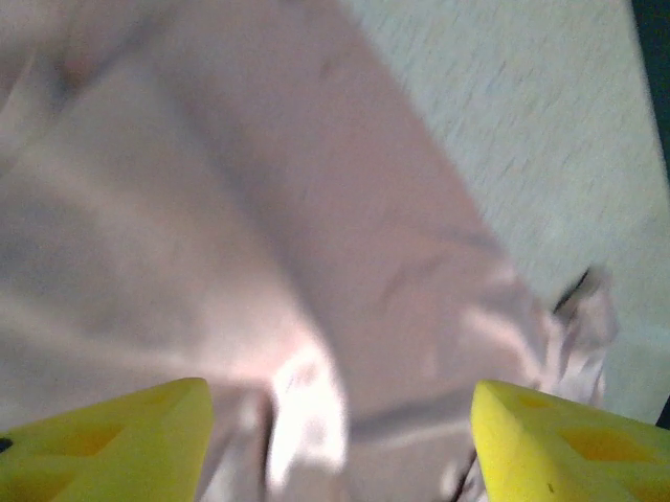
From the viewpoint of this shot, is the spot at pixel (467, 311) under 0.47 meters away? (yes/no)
Yes.

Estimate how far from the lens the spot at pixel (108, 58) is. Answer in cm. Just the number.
14.1

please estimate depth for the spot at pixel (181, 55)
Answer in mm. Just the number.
154

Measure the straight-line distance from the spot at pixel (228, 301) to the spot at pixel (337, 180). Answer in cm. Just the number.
7.9

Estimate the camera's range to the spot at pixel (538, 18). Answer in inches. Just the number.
10.4

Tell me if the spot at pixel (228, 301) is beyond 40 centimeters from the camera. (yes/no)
No.

